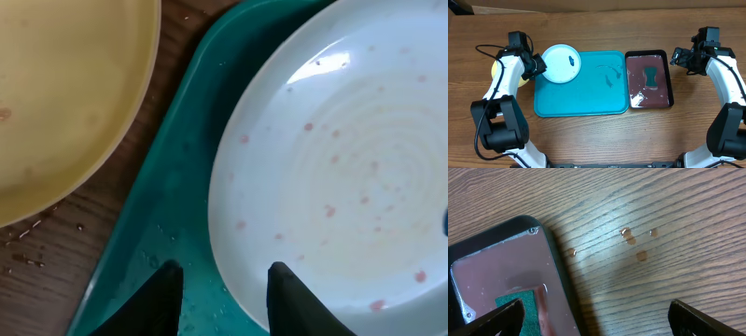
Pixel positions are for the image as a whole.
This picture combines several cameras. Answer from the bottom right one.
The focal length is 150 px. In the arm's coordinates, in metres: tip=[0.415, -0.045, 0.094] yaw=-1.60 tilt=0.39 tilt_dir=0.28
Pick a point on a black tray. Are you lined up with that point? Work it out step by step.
Black tray: pixel (494, 270)
Going straight down, the gripper lands at: (605, 274)
Offset right in the picture ≈ -0.158 m
Offset up in the picture ≈ -0.001 m
Picture right, in the arm's axes = (cos(yaw), sin(yaw)) = (cos(-1.60), sin(-1.60)) = (-0.029, -1.000)
Picture up, in the arm's axes = (-sin(yaw), cos(yaw)) = (1.000, -0.029)
Move = offset right × picture right + offset up × picture up = -0.158 × (-0.029, -1.000) + (-0.001) × (1.000, -0.029) = (0.004, 0.158) m
Target = tip + move = (0.415, -0.045) + (0.004, 0.158) = (0.419, 0.113) m
Distance to move = √(0.004² + 0.158²) = 0.158 m
Lined up (within 0.02 m)? 0.158 ≥ 0.02, so no
